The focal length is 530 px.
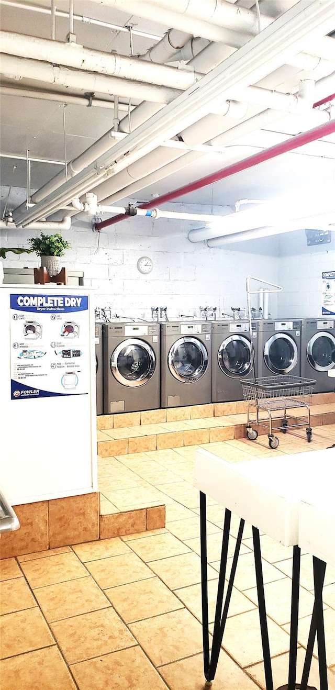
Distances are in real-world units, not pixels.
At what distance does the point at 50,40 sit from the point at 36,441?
2.03 metres

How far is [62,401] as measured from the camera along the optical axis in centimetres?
308

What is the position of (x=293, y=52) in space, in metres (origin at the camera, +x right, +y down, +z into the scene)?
(0.52, -1.20, 2.18)

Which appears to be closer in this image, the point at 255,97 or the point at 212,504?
the point at 255,97

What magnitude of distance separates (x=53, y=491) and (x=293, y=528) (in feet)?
6.60

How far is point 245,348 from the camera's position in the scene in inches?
272

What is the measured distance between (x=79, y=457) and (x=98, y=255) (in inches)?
192

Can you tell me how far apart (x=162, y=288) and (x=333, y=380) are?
2.82m

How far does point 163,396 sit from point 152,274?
7.87 feet

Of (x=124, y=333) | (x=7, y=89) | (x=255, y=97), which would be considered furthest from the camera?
(x=124, y=333)

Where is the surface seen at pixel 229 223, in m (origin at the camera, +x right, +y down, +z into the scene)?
(0.69, -1.36, 5.94)

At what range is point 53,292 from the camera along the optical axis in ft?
9.95

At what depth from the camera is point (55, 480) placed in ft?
10.1

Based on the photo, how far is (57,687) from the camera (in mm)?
2002

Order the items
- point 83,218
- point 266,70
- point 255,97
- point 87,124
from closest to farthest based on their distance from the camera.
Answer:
point 266,70, point 255,97, point 87,124, point 83,218

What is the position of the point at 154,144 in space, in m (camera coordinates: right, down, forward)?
(-0.08, -1.31, 3.48)

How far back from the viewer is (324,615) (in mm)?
2439

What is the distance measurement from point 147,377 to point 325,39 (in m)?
4.29

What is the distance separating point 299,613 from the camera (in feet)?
8.23

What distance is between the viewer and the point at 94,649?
2215 millimetres

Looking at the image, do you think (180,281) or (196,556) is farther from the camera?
(180,281)

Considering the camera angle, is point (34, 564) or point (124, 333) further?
point (124, 333)

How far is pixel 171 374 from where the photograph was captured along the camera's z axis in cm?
630
